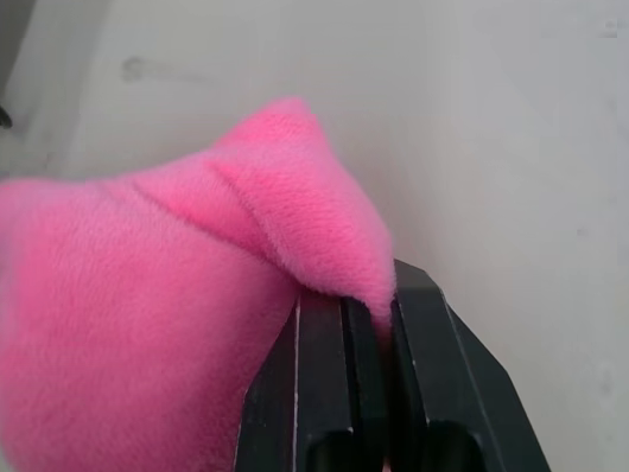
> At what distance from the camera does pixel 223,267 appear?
8.6 centimeters
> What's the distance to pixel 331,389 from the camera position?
6.0 centimeters
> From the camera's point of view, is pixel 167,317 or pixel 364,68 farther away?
pixel 364,68
